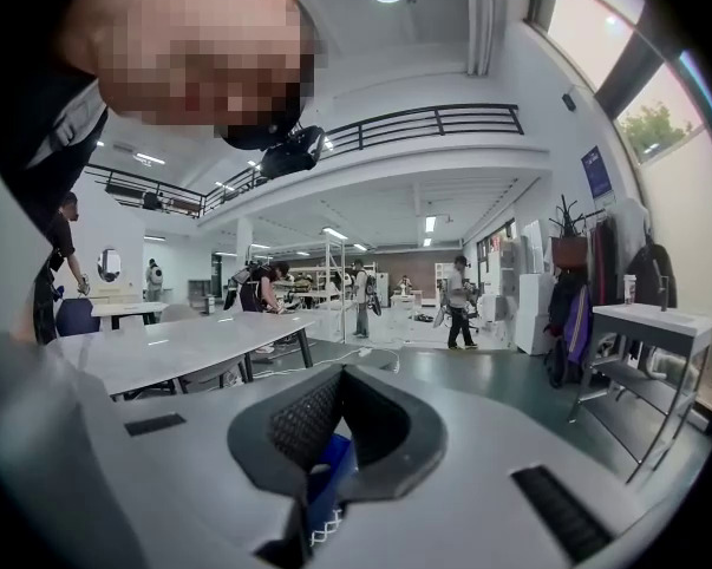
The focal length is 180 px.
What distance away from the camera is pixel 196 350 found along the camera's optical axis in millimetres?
434

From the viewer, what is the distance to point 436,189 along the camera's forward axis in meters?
2.981

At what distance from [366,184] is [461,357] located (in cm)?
273.6

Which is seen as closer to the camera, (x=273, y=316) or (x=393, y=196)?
(x=273, y=316)

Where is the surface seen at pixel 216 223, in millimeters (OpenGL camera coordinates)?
(-3553, 1548, -3658)

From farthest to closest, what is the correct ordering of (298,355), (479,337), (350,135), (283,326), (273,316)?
(479,337)
(350,135)
(298,355)
(273,316)
(283,326)

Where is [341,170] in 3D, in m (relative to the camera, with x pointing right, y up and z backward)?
(-0.202, 1.733, -2.406)

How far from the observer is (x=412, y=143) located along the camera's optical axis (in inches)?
76.82

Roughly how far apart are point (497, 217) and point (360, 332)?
166.76 inches

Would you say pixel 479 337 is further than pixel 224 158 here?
No

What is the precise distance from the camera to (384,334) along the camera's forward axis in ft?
12.886

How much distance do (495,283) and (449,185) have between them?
257.9cm

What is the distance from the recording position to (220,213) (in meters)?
3.481

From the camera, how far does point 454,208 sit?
148.36 inches

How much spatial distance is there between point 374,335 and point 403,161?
3.309 meters

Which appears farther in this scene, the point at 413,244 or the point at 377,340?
the point at 413,244

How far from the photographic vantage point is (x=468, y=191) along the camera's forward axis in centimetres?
293.2

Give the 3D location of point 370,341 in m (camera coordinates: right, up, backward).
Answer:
(0.283, -1.128, -3.408)

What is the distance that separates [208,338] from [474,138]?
318.1cm

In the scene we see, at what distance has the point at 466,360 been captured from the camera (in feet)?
6.353

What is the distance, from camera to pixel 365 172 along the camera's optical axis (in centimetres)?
229.1

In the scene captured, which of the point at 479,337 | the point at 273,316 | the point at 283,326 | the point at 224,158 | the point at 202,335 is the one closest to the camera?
the point at 202,335

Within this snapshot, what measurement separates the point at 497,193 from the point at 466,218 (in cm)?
163.3
